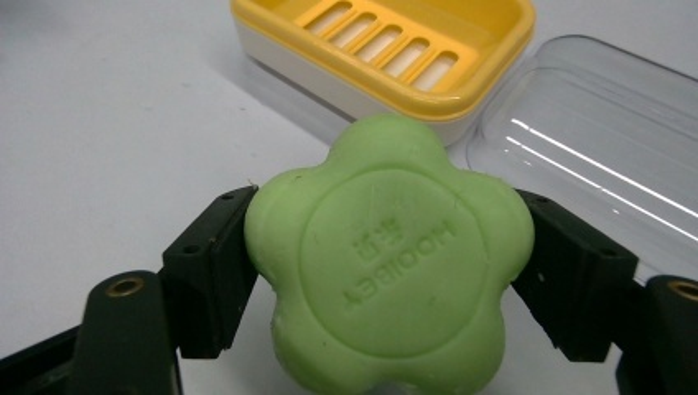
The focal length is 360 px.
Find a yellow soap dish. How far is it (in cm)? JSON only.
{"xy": [410, 58], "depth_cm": 18.9}
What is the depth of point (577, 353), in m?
0.070
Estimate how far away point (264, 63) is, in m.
0.183
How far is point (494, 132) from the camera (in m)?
0.171
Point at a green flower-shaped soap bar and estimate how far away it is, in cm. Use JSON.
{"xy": [389, 234], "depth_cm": 6.5}
